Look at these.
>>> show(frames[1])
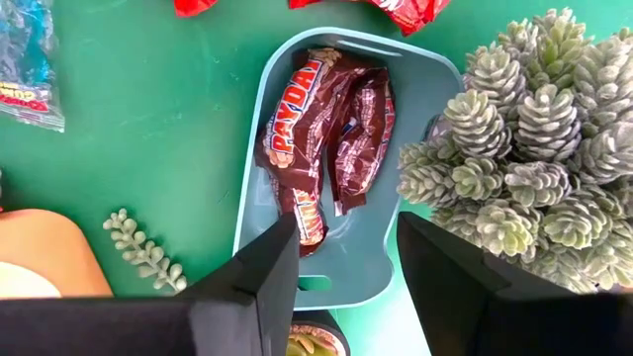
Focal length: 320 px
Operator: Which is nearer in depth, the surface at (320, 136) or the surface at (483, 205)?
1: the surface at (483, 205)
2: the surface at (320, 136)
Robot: 1
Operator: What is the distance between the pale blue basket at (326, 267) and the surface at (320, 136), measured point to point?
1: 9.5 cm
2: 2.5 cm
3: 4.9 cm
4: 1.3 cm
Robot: 1
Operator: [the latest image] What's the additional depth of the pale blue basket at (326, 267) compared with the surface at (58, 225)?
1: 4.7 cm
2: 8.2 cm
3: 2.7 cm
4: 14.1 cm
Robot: 1
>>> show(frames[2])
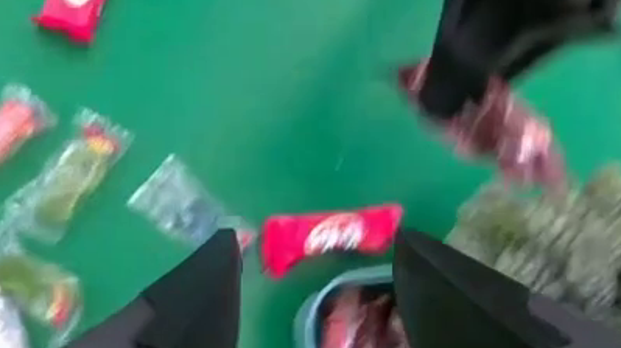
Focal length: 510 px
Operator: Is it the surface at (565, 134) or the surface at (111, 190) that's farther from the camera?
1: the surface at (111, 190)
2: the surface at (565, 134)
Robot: 2
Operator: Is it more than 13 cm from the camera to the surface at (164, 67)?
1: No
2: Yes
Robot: 2
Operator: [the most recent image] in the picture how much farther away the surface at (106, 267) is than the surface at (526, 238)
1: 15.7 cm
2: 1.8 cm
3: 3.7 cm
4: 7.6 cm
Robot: 3
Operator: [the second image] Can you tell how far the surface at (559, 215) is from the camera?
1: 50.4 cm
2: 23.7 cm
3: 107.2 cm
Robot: 2
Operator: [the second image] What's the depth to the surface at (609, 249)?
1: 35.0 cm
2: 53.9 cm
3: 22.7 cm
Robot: 3
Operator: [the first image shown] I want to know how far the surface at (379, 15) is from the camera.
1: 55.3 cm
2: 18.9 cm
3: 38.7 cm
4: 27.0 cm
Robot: 2
